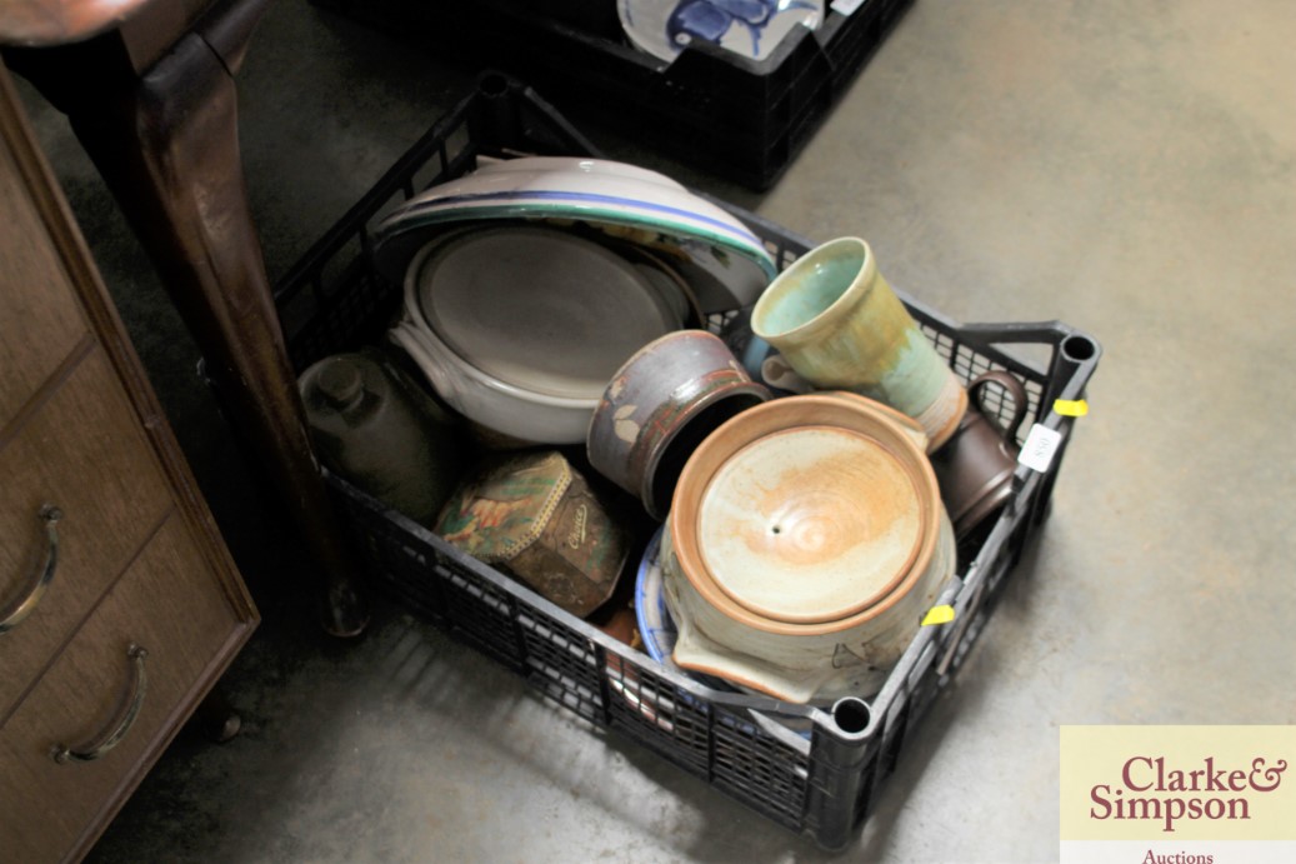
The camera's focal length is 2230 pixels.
Q1. Tell me the distance from the camera to the ceramic lid at (539, 308). Round it.
A1. The camera sees the ceramic lid at (539, 308) at a depth of 1.8 meters.

Q2. How far back from the lens is the terracotta rim of bowl at (790, 420)? Round it.
A2. The range from the camera to the terracotta rim of bowl at (790, 420) is 1.7 meters.

Q3. Depth reading at the black plastic crate at (606, 664)? Round it.
A3. Along the camera's viewing axis, the black plastic crate at (606, 664) is 1.7 meters out.

Q4. Depth to the brown ceramic jug at (980, 455), please. Round it.
A4. The camera is separated from the brown ceramic jug at (980, 455) by 1.7 meters.

Q5. depth from camera for the cream glazed lidded bowl at (806, 548)
Round it.
A5. The camera is separated from the cream glazed lidded bowl at (806, 548) by 1.6 meters.

Q6. What's the distance from my viewpoint to the stoneware bottle at (381, 433)? Round it.
A6. The camera sees the stoneware bottle at (381, 433) at a depth of 1.7 meters.

Q7. Camera distance of the spot at (513, 520)? Round it.
A7. The camera is separated from the spot at (513, 520) by 1.7 meters.

